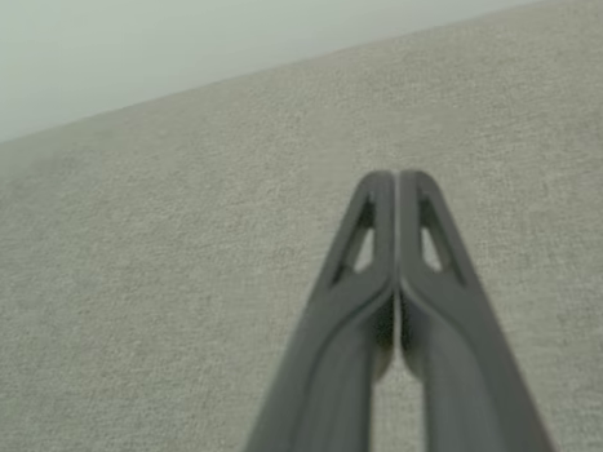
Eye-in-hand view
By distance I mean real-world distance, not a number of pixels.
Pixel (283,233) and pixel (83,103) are 60 cm apart.
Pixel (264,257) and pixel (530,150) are 15 cm apart.
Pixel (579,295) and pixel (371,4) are 50 cm apart.
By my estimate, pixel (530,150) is 31 cm from the camera.
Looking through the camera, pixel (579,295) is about 25 cm away.
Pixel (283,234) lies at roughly 34 cm from the camera.
